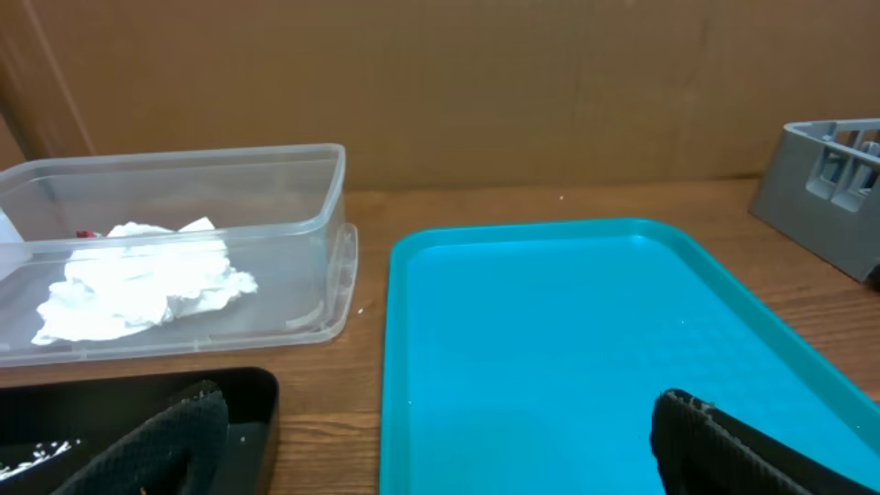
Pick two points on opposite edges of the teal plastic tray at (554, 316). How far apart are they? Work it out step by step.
Actual span: about 30.3 cm
Opposite edges: (385, 356), (820, 356)
Span in pixels = 820 - 385 = 435 px
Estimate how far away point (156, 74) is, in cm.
52.8
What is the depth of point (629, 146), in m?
0.592
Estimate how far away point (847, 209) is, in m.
0.415
